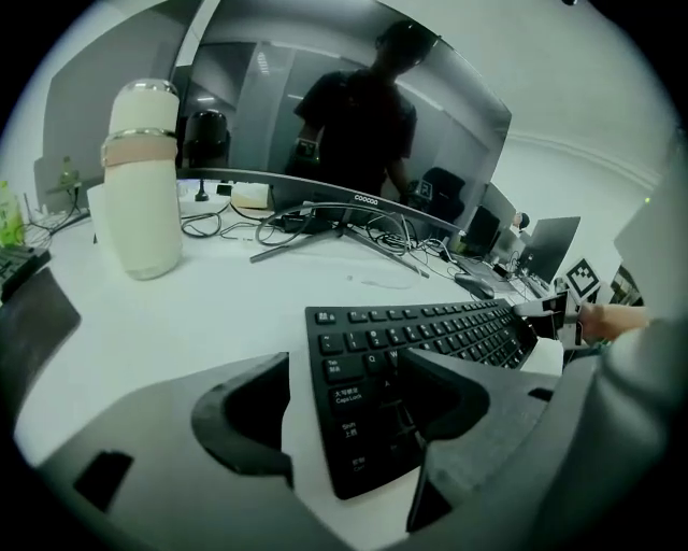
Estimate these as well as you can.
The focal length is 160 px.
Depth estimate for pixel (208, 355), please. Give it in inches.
3.9 inches

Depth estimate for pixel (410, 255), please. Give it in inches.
16.5 inches

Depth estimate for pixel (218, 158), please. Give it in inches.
6.8 inches

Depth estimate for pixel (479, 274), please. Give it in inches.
17.7 inches

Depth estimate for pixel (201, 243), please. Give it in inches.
8.3 inches

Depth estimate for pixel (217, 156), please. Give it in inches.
6.8 inches

